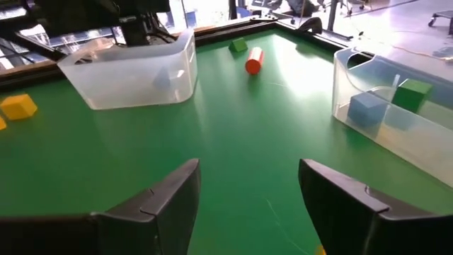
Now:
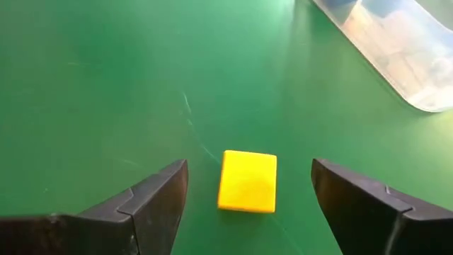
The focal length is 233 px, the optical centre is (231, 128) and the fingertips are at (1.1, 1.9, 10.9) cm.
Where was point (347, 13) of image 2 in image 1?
[377, 131]
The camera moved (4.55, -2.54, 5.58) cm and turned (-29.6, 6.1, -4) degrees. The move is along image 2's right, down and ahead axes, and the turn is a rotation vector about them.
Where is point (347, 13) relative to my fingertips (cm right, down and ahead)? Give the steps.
Match in image 1: (377, 131)
Lens distortion: small
Without the rotation = (377, 131) rotated by (29.6, -6.1, 4) degrees = (363, 15)
Disparity in x = 363 − 347 = 16 px
Pixels from centre = 363 − 231 = 132 px
Depth = (focal length × move right − pixels from centre × move ahead) ÷ disparity = (233 × 4.55 − 132 × 5.58) ÷ 16 = (1060.15 − 736.56) ÷ 16 = 323.59 ÷ 16 = 20.2 cm
Right of the camera ≈ 10.3 cm
Down from the camera ≈ -10.1 cm
Offset = (right, down, depth) − fingertips = (10.3, -10.1, 20.2) − (1.1, 1.9, 10.9) = (9.2, -12.0, 9.3) cm
Between the fingers? no
